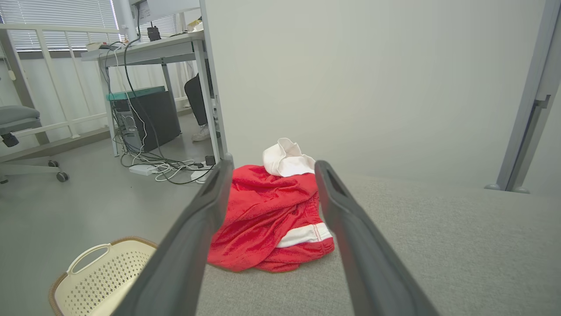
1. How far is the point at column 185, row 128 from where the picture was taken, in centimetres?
about 245.6 centimetres
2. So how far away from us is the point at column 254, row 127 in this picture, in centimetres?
about 90.2 centimetres
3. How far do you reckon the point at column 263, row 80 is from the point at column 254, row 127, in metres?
about 0.199 metres
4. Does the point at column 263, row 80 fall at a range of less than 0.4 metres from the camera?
no
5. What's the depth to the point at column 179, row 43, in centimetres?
about 106.3 centimetres
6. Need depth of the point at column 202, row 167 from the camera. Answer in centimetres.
about 139.8 centimetres
